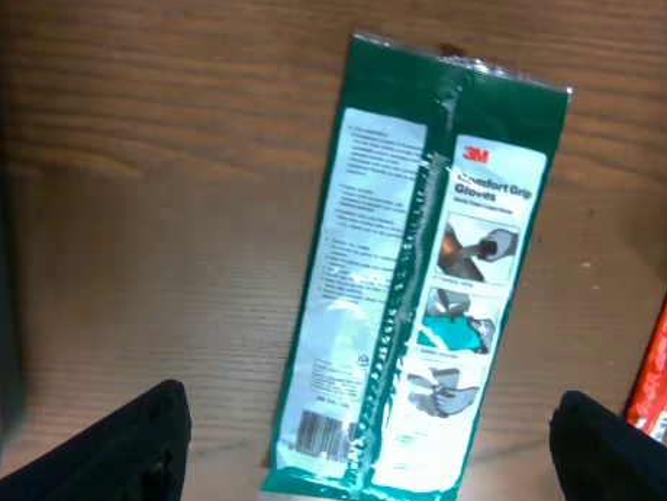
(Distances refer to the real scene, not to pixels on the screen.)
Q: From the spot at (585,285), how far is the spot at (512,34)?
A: Approximately 171 millimetres.
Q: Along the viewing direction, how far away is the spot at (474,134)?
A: Its depth is about 280 millimetres.
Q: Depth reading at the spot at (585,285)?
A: The depth is 308 millimetres.
